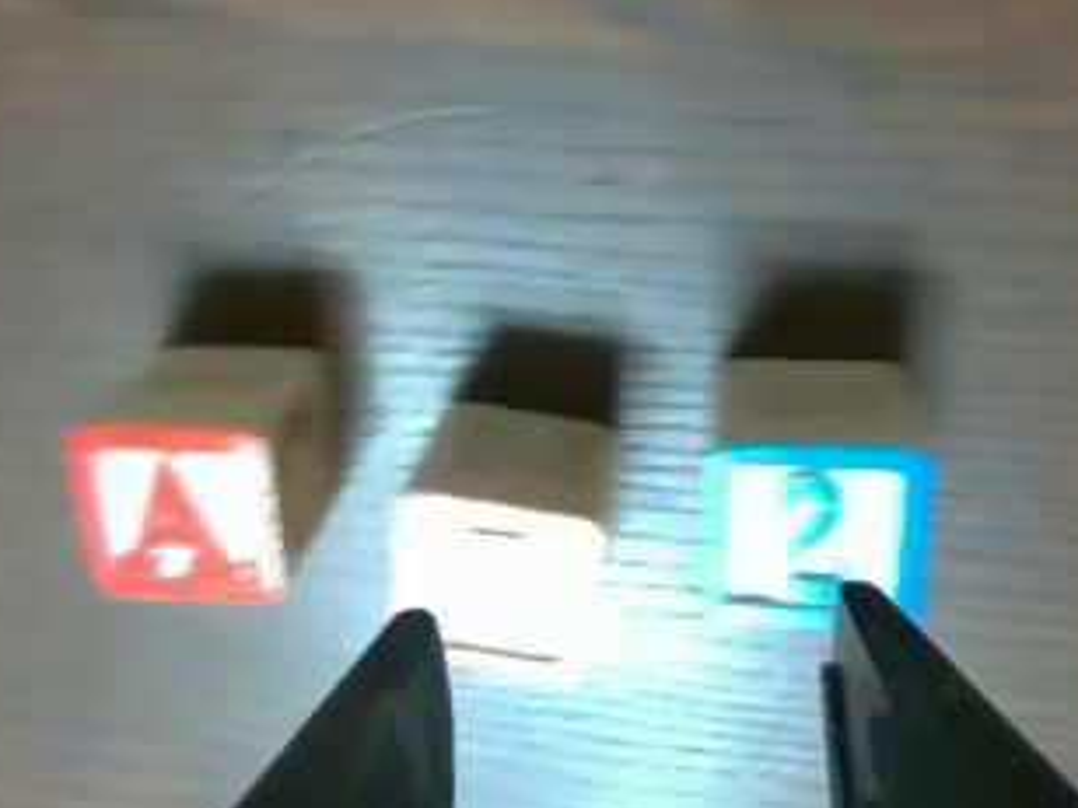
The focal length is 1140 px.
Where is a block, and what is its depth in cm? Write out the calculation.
Location: (204, 445)
Edges: (71, 475), (330, 475)
Size in pixels = 330 − 71 = 259 px
Physical size ≈ 3.9 cm
Depth = focal length × physical size ÷ size in pixels = 1140 × 3.9 ÷ 259 = 17.2 cm
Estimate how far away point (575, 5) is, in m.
0.168
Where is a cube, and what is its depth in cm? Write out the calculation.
Location: (817, 463)
Edges: (819, 362), (819, 624)
Size in pixels = 624 − 362 = 262 px
Physical size ≈ 3.9 cm
Depth = focal length × physical size ÷ size in pixels = 1140 × 3.9 ÷ 262 = 17.0 cm
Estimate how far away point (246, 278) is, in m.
0.187
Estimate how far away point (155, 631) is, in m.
0.212
